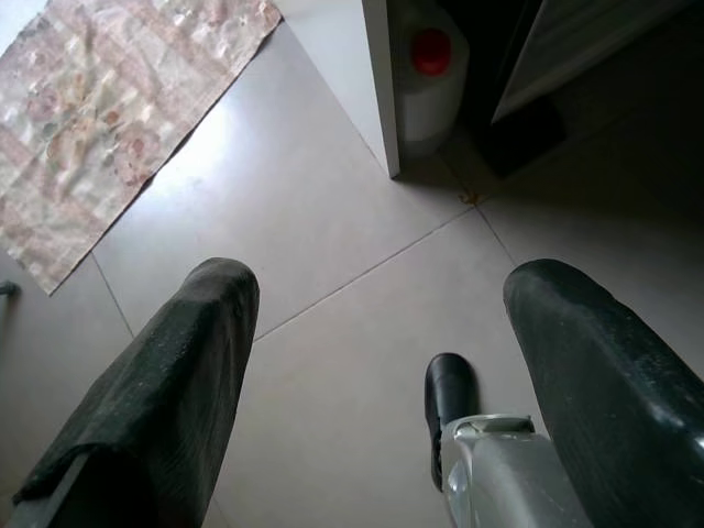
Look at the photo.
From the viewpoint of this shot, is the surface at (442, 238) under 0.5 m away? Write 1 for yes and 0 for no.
0
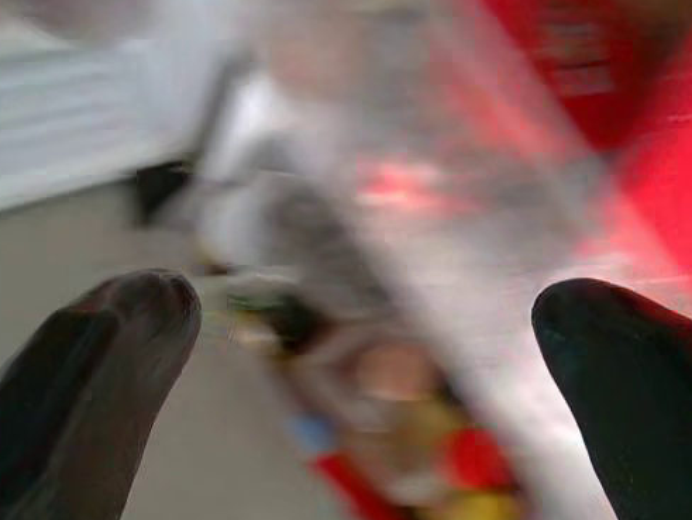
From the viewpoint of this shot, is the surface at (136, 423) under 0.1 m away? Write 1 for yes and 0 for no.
1
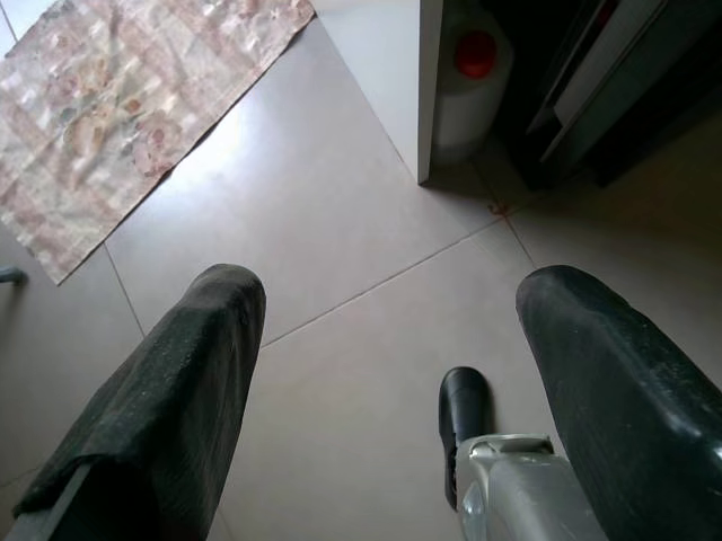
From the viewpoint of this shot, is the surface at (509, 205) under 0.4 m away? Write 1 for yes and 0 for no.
0
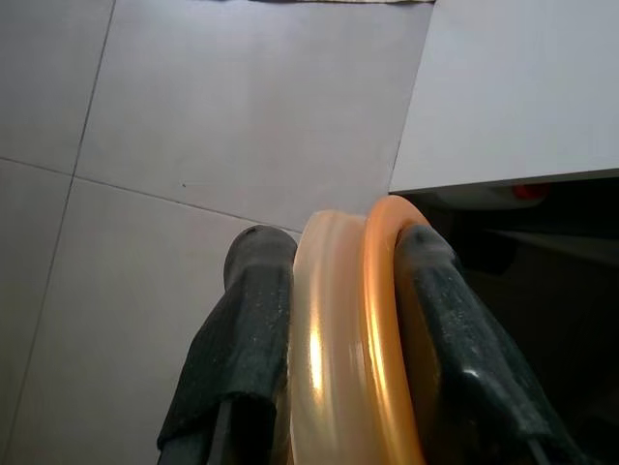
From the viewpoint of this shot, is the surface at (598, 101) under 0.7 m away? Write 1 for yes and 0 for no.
1
